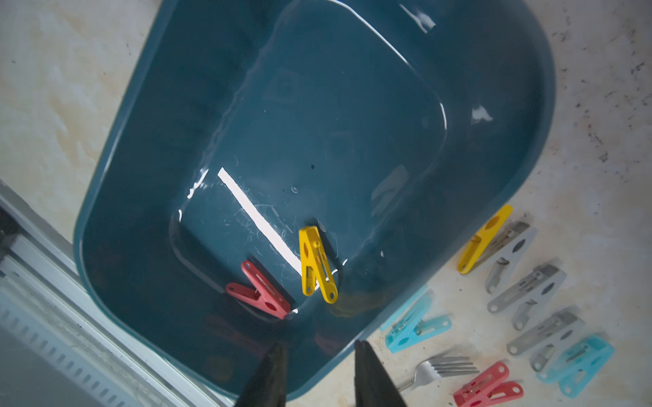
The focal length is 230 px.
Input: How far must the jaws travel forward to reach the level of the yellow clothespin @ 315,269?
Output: Around 7.9 centimeters forward.
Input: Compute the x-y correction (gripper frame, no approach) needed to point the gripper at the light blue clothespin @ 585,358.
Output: Aligning the claw with the light blue clothespin @ 585,358 in the gripper's own frame takes 21.9 centimeters to the right and 9.9 centimeters down.
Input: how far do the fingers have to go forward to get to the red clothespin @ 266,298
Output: Around 7.8 centimeters to go.
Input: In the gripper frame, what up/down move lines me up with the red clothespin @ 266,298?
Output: The up/down move of the end effector in its own frame that lines it up with the red clothespin @ 266,298 is 5.8 centimeters down.
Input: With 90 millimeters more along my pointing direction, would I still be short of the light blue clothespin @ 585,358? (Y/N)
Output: N
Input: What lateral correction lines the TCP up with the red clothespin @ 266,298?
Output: 4.8 centimeters to the left to line up with the red clothespin @ 266,298.
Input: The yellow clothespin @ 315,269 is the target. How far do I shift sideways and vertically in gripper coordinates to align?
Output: The sideways and vertical offset from the gripper's axis to the yellow clothespin @ 315,269 is 0.6 centimeters to the left and 3.0 centimeters down.
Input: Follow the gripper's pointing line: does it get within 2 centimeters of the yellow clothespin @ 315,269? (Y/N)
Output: N
